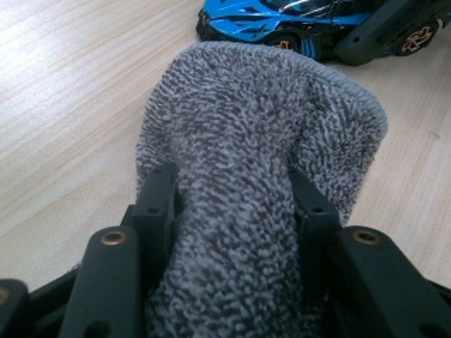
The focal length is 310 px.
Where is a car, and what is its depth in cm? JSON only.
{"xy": [355, 31], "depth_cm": 15.7}
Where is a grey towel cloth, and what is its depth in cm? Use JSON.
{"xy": [254, 111], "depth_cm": 8.7}
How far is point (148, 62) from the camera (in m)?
0.166
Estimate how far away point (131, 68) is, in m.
0.162
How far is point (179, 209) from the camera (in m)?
0.078
